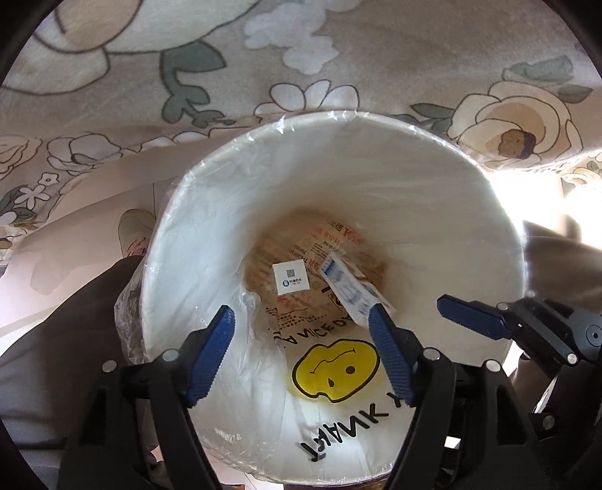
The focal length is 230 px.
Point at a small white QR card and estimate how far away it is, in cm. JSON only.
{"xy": [291, 278], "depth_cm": 30.2}
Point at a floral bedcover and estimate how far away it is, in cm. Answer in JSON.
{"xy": [263, 57], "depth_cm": 4.7}
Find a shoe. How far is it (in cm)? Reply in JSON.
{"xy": [136, 230], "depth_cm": 31.1}
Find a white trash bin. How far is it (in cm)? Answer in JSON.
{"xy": [376, 177], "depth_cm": 16.2}
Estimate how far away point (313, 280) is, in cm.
35.7
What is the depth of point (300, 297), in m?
0.340
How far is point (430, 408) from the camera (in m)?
0.048
